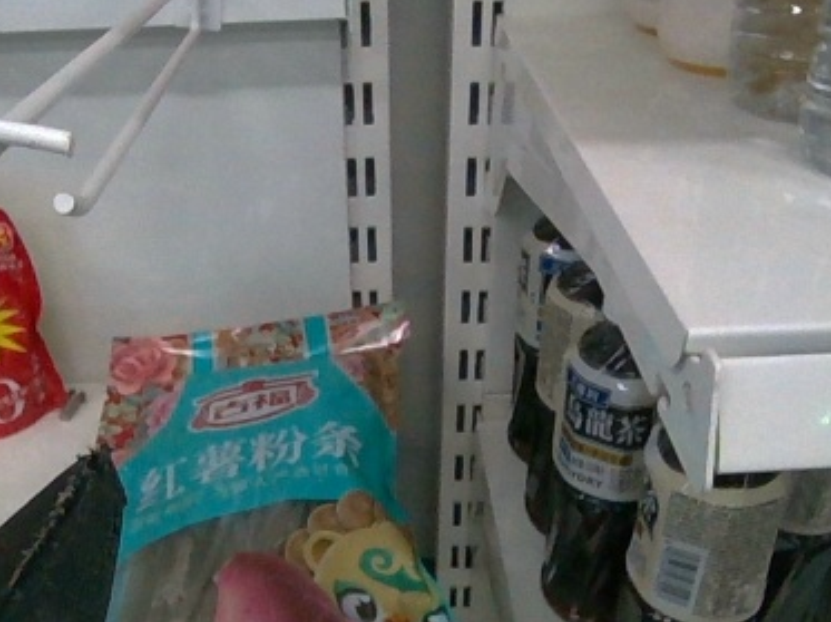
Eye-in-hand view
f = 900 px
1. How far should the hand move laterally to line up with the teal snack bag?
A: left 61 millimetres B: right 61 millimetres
A: left 61 millimetres
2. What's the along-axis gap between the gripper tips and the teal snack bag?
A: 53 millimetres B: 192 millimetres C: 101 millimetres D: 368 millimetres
B: 192 millimetres
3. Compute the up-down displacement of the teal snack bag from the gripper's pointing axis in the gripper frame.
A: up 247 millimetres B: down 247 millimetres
B: down 247 millimetres
